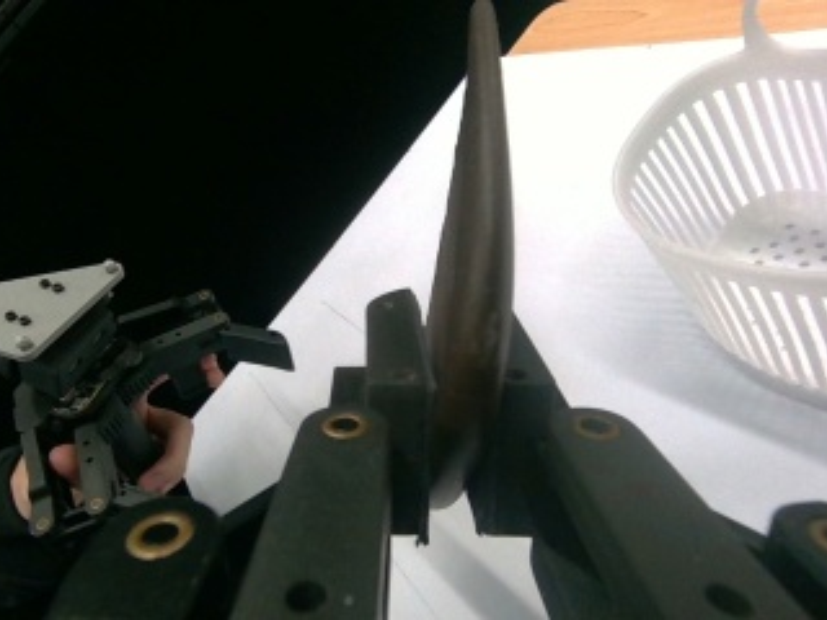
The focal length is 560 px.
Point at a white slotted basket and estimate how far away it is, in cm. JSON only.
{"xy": [771, 169], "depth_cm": 26.0}
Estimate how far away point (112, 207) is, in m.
1.010
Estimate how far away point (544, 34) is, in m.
0.547
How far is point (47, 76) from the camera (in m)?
0.908
